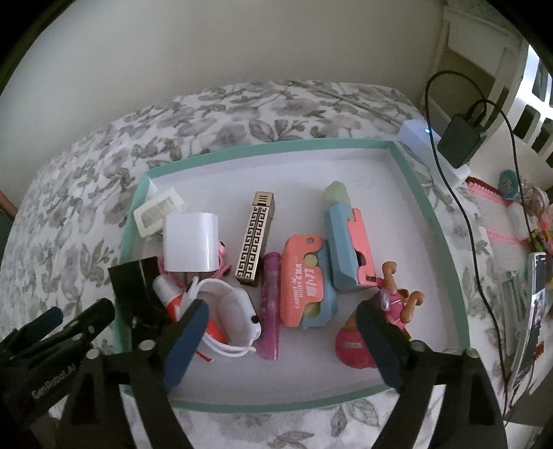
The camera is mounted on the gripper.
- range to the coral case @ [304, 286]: 148mm.
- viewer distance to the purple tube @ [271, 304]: 149mm.
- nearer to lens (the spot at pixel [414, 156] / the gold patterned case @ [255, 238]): The gold patterned case @ [255, 238].
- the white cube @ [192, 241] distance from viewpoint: 142mm.
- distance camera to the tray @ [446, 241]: 148mm.
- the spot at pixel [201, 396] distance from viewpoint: 133mm.
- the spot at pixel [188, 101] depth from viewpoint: 328mm.
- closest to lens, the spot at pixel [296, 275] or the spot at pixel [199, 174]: The spot at pixel [296, 275].
